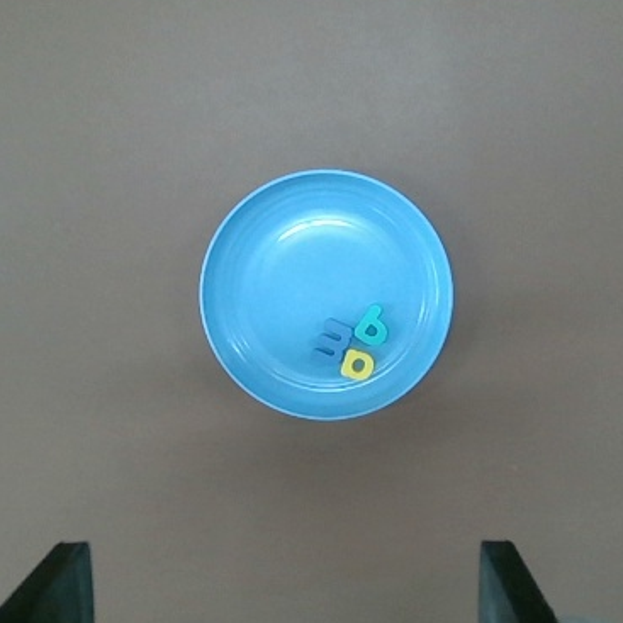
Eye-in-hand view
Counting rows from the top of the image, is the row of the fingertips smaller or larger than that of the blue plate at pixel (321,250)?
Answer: Larger
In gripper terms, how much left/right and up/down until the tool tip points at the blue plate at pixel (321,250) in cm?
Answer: Right 0.3 centimetres and up 7.6 centimetres
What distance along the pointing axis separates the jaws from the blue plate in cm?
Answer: Approximately 37.1 centimetres
